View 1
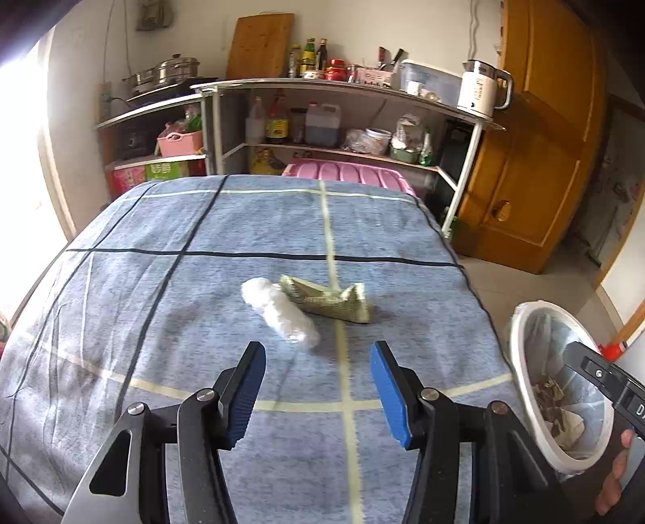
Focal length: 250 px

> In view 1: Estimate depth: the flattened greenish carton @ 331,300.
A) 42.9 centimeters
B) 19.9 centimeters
B)
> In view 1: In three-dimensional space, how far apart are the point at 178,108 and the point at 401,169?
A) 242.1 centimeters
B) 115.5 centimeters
B)
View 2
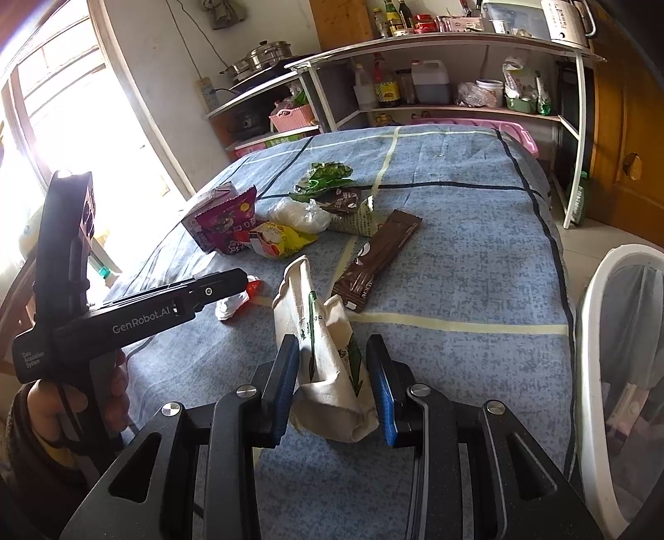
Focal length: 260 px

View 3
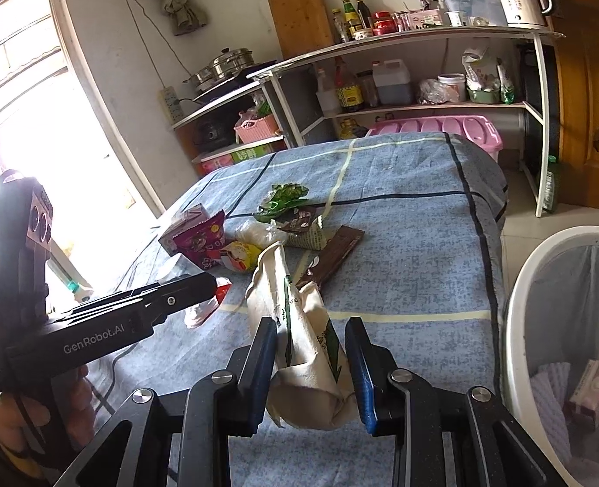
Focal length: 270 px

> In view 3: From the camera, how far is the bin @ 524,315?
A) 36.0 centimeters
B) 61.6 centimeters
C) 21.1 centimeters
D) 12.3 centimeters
D)
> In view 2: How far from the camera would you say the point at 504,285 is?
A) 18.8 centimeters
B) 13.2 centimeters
B)
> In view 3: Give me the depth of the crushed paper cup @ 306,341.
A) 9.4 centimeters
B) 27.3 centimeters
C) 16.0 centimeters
A)
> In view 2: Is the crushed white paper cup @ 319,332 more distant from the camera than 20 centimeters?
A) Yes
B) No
B)
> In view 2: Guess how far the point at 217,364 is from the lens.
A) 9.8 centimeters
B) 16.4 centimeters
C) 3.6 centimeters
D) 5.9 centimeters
B)
